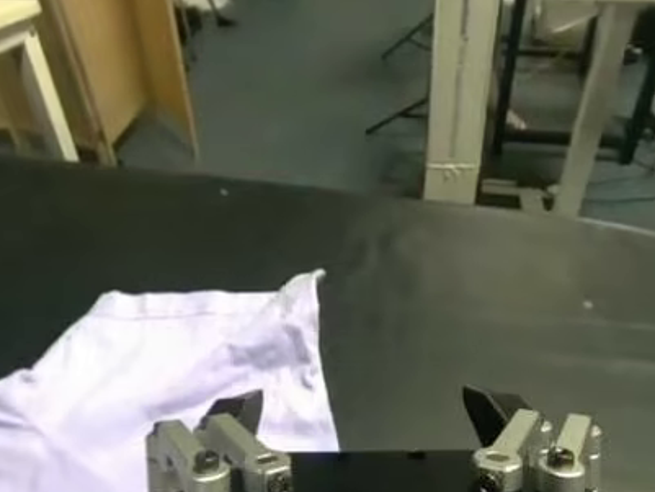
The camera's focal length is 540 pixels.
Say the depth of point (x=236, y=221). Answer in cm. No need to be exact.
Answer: Point (x=236, y=221) sits about 42 centimeters away.
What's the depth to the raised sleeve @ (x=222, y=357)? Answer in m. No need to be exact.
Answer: The camera is 0.31 meters from the raised sleeve @ (x=222, y=357).
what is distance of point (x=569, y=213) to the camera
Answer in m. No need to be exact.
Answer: Its depth is about 1.36 meters.
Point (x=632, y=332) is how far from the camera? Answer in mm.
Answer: Somewhere near 313 millimeters.
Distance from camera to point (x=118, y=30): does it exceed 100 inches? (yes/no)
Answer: no
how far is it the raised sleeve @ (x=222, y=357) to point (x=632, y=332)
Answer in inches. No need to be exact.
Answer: It comes to 10 inches.
